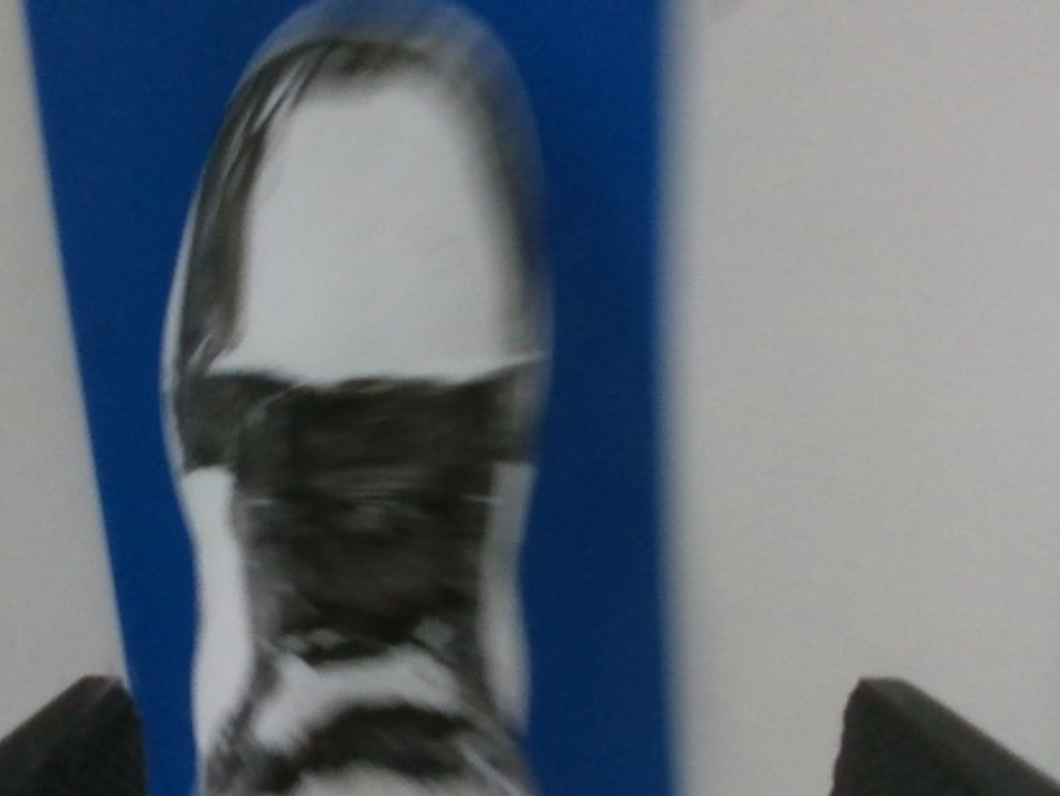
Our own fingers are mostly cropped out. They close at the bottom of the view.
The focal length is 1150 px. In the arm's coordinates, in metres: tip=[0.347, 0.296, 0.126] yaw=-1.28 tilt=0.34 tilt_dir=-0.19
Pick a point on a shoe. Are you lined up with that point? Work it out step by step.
Shoe: pixel (356, 457)
Going straight down, the gripper lands at: (427, 659)
Gap right in the picture ≈ -0.010 m
Gap up in the picture ≈ 0.029 m
Picture right, in the arm's axes = (cos(yaw), sin(yaw)) = (cos(-1.28), sin(-1.28)) = (0.287, -0.958)
Picture up, in the arm's axes = (-sin(yaw), cos(yaw)) = (0.958, 0.287)
Move = gap right * picture right + gap up * picture up = -0.010 * (0.287, -0.958) + 0.029 * (0.958, 0.287) = (0.025, 0.018) m
New position = tip + move = (0.347, 0.296) + (0.025, 0.018) = (0.372, 0.314) m
Length of the move = sqrt(0.025^2 + 0.018^2) = 0.031 m
Lined up (within 0.02 m)? 0.031 >= 0.02, so no
